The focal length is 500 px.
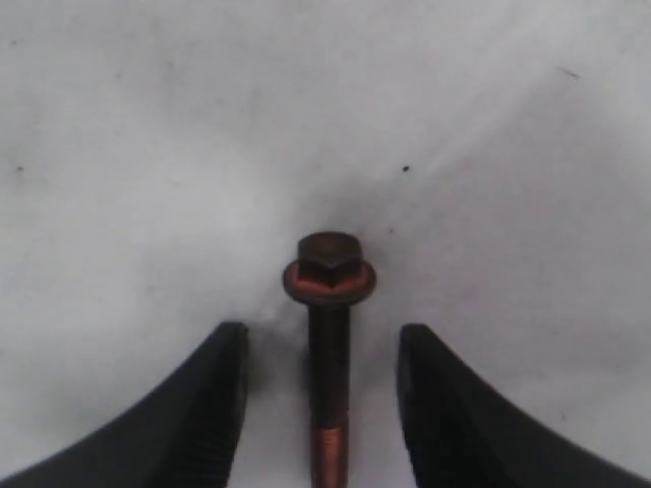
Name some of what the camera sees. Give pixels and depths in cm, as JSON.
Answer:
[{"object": "copper-coloured bolt", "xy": [329, 295], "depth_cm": 10.1}]

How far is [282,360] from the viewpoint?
12.7 cm

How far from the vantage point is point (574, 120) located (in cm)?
11.7

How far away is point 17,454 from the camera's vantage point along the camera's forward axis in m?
0.126

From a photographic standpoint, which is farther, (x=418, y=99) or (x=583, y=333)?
(x=583, y=333)

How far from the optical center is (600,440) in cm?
14.9

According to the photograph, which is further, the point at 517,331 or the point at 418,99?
the point at 517,331

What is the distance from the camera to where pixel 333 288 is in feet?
0.332

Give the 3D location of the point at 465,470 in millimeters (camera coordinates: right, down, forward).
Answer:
(21, 37, 74)

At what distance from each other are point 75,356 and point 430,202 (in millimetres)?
92

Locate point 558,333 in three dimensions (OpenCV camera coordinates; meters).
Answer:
(0.062, 0.030, 0.135)

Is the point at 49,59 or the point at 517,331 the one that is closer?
the point at 49,59

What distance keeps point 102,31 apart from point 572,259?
4.74 inches

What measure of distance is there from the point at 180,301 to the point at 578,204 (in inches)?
3.91

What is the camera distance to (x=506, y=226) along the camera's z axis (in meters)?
0.123

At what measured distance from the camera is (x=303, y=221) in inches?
4.56

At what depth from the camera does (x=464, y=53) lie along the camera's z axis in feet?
0.357

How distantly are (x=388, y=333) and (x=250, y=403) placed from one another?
0.130 feet
